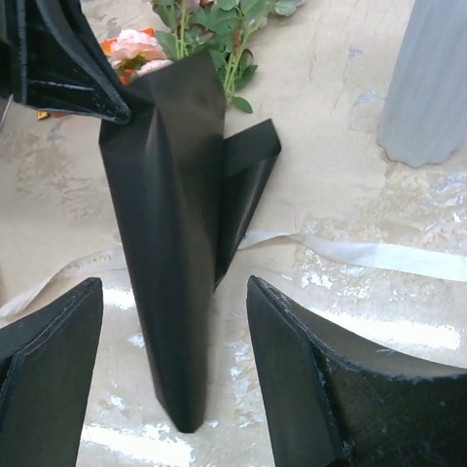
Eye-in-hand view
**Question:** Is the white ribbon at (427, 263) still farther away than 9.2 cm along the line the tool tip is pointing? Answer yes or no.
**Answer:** yes

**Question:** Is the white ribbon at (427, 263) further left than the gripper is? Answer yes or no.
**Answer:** no

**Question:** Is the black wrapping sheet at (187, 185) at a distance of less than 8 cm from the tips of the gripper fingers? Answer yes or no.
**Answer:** no

